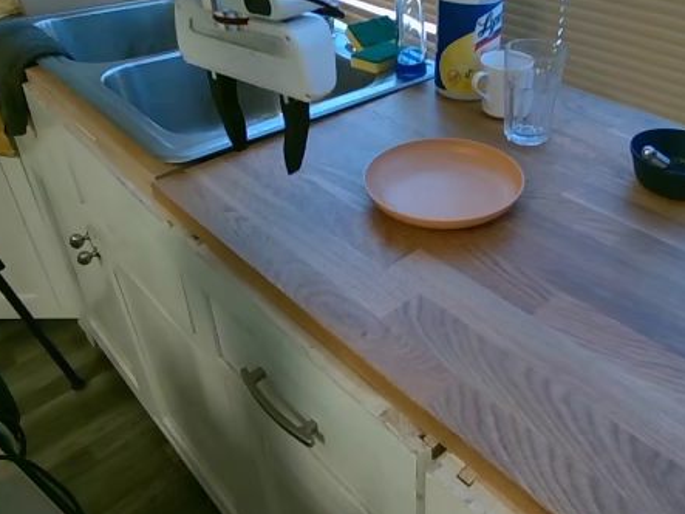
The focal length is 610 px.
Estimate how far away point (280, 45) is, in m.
0.564
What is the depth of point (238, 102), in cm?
67.2
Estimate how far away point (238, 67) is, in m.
0.609
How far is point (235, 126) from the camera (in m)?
0.679
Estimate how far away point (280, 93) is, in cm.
60.0
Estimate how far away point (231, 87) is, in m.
0.657
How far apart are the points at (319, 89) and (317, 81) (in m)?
0.008
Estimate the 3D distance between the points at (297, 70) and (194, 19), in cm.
14.9
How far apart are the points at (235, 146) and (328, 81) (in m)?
0.176
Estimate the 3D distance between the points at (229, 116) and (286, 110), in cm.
9.9
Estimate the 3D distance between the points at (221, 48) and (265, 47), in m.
0.064
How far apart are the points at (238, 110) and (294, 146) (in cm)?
9.4
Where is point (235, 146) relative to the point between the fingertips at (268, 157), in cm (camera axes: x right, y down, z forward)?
-3.9, -1.3, 0.9
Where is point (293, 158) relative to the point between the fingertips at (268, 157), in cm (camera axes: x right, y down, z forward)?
3.6, 0.4, -4.0
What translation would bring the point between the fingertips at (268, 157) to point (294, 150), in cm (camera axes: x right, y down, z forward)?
3.8, -0.4, -4.3
